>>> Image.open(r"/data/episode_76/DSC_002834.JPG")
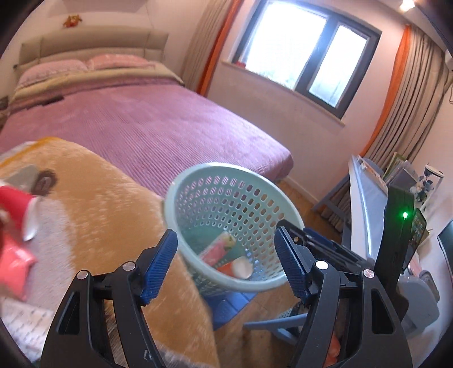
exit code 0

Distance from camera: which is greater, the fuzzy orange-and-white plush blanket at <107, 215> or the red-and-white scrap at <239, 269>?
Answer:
red-and-white scrap
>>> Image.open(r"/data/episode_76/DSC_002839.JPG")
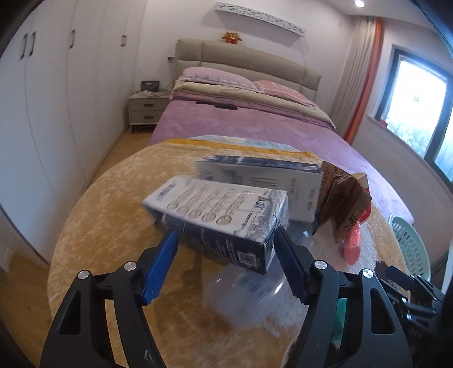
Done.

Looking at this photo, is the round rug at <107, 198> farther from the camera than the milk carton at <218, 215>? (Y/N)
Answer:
Y
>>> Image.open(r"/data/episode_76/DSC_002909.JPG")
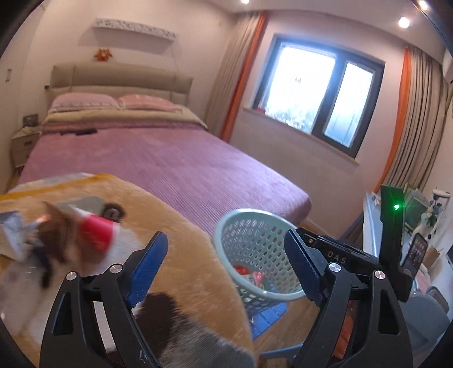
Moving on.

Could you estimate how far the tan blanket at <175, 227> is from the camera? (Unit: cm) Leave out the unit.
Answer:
29.0
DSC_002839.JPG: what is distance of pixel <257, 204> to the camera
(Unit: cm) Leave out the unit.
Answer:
12.8
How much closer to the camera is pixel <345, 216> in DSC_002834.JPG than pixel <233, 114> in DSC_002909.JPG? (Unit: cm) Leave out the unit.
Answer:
78.1
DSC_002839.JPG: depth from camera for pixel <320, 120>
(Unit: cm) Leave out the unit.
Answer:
157.9
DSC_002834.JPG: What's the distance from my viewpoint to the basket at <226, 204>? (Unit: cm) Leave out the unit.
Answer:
43.6
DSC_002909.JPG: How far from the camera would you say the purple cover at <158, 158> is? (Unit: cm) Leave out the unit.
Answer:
94.6
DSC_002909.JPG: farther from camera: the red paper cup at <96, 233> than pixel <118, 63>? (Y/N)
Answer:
N
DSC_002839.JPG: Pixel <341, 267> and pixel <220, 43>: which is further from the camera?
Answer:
pixel <220, 43>
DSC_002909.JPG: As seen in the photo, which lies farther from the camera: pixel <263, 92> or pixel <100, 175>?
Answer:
pixel <263, 92>
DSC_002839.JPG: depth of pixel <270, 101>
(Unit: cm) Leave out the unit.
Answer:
138.9
